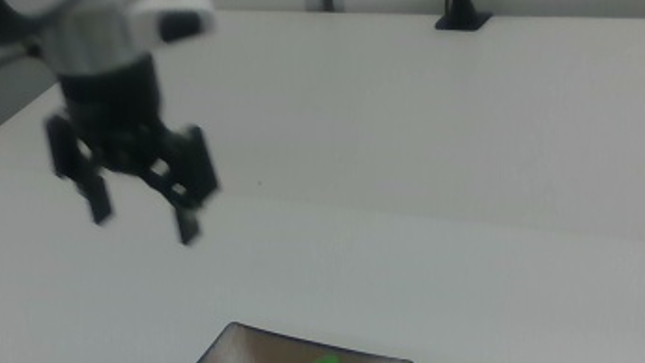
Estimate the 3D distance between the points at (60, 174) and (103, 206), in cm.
4.6
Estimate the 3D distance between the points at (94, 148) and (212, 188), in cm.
9.8
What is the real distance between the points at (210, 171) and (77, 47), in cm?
14.5
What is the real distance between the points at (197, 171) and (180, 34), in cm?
10.5
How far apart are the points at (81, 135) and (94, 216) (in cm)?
8.3
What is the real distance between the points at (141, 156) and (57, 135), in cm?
8.4
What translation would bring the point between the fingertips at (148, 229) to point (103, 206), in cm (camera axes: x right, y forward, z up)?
-3.9, 1.4, 1.9
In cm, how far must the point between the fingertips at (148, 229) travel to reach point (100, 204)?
4.7
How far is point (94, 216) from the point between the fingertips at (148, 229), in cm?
4.9
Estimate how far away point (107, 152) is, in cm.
89.8
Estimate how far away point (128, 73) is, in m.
0.829
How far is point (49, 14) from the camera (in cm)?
73.5
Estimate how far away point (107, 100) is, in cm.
83.3
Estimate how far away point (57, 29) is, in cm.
79.6
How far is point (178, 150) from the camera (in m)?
0.850
